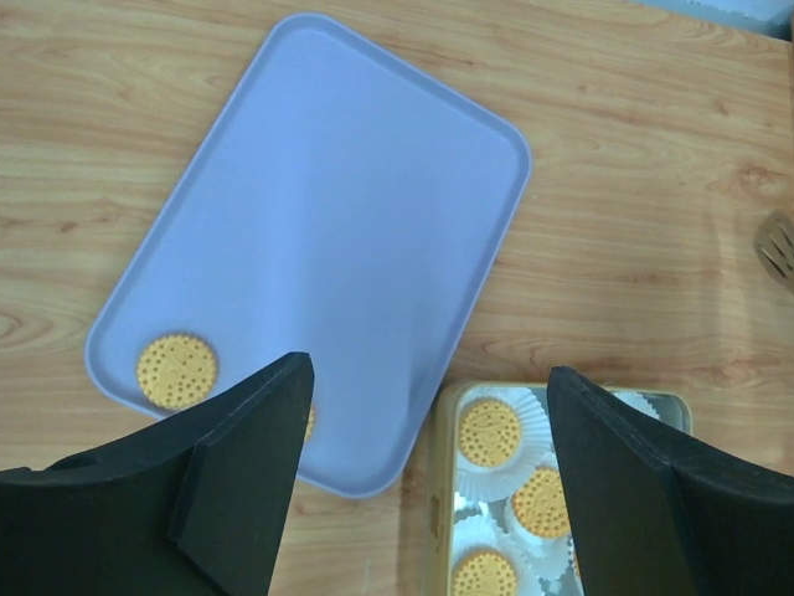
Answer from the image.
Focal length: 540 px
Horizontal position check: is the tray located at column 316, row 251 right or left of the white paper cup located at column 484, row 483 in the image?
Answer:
left
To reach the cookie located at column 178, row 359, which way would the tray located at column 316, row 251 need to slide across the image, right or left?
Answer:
left
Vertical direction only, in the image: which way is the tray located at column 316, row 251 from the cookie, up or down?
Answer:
up
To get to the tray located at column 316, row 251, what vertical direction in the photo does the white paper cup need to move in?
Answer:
up
